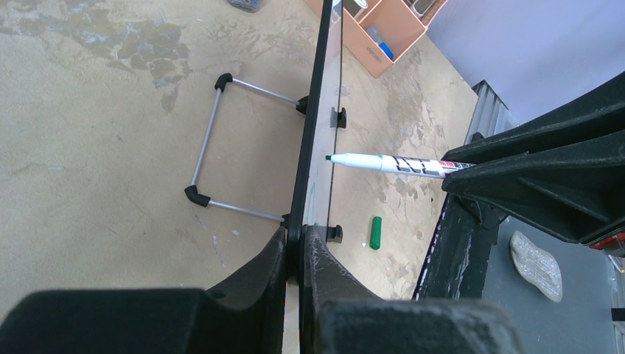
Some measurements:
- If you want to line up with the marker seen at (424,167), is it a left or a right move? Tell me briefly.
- The answer is right.
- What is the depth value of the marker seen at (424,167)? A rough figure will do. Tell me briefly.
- 18 cm.
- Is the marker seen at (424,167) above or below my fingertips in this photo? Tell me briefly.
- The marker seen at (424,167) appears above the fingertips in the photo.
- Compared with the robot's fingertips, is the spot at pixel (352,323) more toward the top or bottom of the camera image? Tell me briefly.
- The spot at pixel (352,323) is nearer the bottom of the camera image than the robot's fingertips.
